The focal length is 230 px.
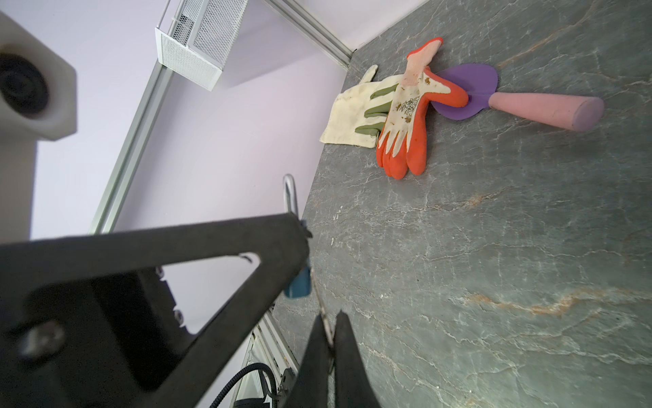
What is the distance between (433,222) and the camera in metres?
0.302

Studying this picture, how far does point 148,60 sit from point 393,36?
0.517 meters

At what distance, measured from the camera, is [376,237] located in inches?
14.75

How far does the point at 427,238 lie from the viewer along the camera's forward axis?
0.303 m

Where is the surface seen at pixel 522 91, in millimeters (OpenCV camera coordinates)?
(219, -111, 259)

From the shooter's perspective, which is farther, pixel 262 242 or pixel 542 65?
pixel 542 65

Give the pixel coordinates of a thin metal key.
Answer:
[323, 308]

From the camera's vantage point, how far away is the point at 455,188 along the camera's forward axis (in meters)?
0.291

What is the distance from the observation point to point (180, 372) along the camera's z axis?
0.062 m

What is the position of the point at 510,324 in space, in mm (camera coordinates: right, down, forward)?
(166, 110, 210)

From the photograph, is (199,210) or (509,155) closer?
(509,155)

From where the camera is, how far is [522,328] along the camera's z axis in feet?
0.667

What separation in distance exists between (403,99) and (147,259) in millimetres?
414

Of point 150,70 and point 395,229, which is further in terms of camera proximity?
point 150,70

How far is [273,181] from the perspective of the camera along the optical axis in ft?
2.004

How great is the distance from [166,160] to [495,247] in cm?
60.1

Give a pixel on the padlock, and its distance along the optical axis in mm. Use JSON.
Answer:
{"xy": [298, 284], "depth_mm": 78}

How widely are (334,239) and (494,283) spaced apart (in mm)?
283

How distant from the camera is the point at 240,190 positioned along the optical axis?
0.573 m
